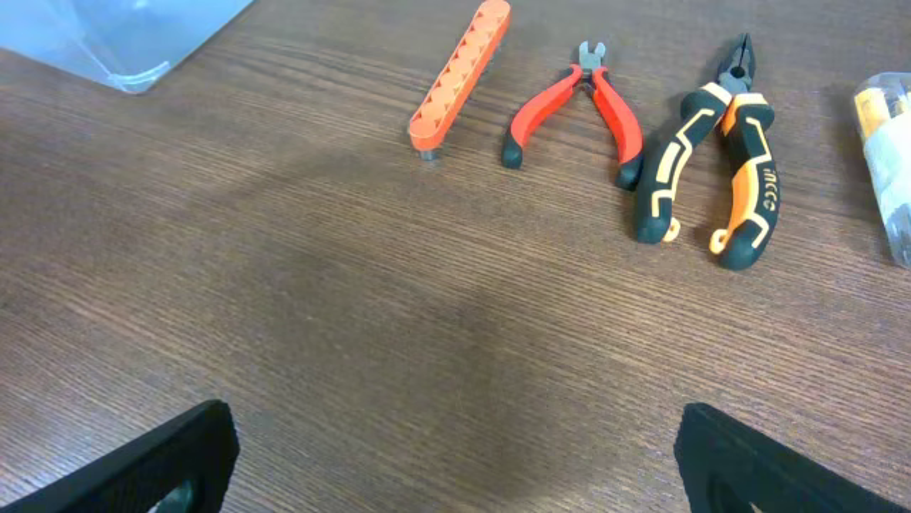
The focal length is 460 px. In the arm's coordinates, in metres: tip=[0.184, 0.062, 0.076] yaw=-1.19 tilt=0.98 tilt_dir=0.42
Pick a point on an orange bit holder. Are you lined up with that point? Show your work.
Orange bit holder: at (459, 74)
Going straight down, the gripper lands at: (464, 475)
Gap right in the image ~ -0.002 m
Gap up in the image ~ 0.200 m
Image right, in the arm's axes = (cos(yaw), sin(yaw)) = (cos(-1.19), sin(-1.19)) = (0.372, -0.928)
Image up, in the arm's axes = (-sin(yaw), cos(yaw)) = (0.928, 0.372)
Move = gap right * image right + gap up * image up = -0.002 * (0.372, -0.928) + 0.200 * (0.928, 0.372) = (0.185, 0.076) m
Target = tip + move = (0.184, 0.062) + (0.185, 0.076) = (0.369, 0.138) m
Length of the move = sqrt(0.185**2 + 0.076**2) = 0.200 m
Lined up (within 0.02 m)? 0.200 >= 0.02, so no
